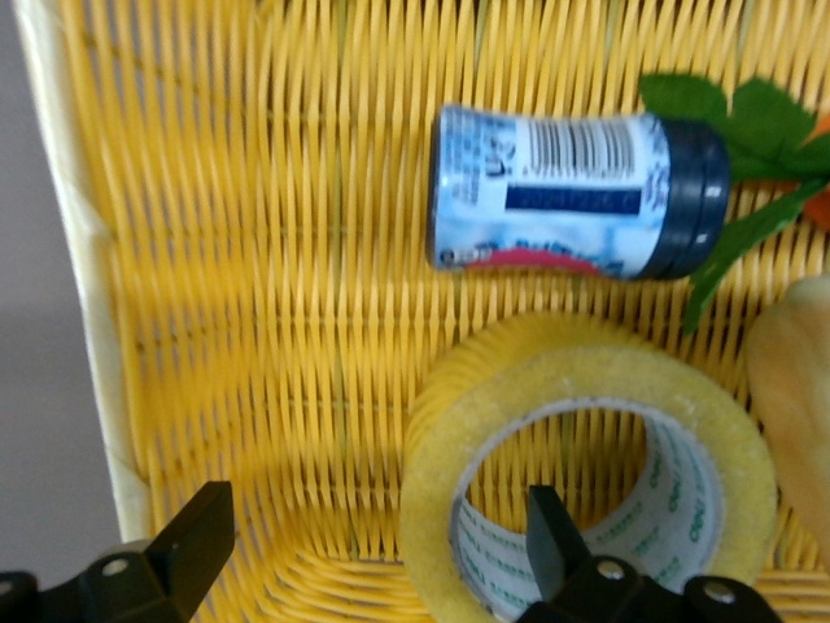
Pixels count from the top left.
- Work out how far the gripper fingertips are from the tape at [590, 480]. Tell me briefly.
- The distance separating the tape at [590, 480] from the fingertips is 3.3in.
